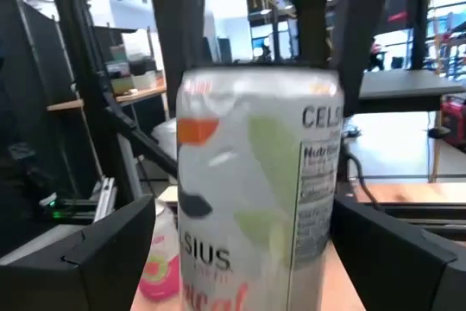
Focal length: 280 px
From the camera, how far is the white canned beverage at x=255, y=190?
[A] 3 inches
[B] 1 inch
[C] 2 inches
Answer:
[A]
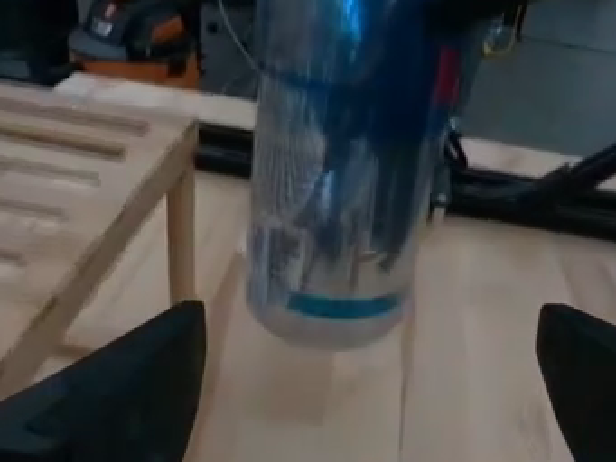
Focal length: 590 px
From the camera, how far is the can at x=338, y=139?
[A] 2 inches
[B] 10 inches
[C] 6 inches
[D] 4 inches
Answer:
[C]
